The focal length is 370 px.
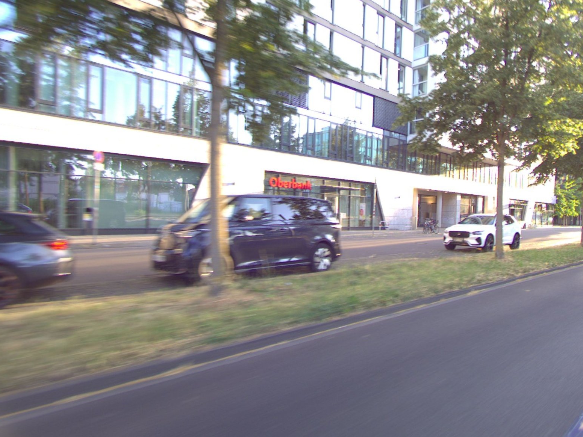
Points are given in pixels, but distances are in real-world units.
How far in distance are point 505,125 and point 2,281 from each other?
1301 centimetres

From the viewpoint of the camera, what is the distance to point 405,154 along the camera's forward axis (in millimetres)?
30329

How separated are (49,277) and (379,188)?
24705 mm

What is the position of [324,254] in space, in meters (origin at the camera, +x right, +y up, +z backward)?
(0.84, -0.89, -9.53)

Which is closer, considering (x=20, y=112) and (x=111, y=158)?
(x=20, y=112)

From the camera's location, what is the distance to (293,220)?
875cm

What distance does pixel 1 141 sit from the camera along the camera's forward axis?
14.4 metres

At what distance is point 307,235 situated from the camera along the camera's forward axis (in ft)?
29.5

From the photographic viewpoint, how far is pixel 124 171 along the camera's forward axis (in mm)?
17560

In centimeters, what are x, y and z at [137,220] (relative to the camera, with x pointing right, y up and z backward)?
(-730, -11, -1799)

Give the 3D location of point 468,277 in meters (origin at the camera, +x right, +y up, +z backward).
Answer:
(3.80, -1.21, -7.91)

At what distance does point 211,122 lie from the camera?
5477 millimetres

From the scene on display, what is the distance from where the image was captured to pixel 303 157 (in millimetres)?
23351

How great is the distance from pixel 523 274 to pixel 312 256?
5.29 m

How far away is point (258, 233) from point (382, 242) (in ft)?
35.9

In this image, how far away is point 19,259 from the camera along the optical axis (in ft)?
18.6

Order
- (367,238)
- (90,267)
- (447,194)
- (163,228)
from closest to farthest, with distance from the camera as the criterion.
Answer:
(163,228), (90,267), (367,238), (447,194)

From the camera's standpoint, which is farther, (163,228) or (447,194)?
(447,194)

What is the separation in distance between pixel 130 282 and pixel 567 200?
64.7 meters

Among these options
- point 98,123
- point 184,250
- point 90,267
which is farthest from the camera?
point 98,123

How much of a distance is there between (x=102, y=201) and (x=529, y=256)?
17.2 m

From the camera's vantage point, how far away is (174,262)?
23.7ft

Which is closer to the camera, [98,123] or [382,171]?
[98,123]
